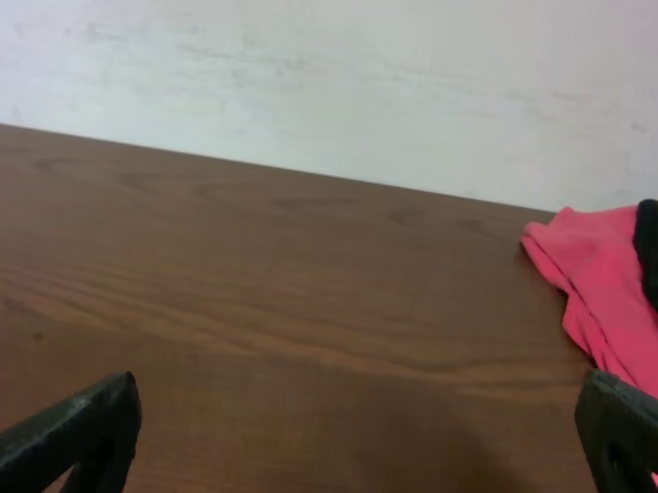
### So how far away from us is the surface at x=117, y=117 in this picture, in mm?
628

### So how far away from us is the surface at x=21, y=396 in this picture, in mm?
281

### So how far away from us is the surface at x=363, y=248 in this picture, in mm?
462

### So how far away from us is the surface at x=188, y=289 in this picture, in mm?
381

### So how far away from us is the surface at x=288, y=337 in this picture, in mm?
343

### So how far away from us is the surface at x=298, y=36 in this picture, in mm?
534

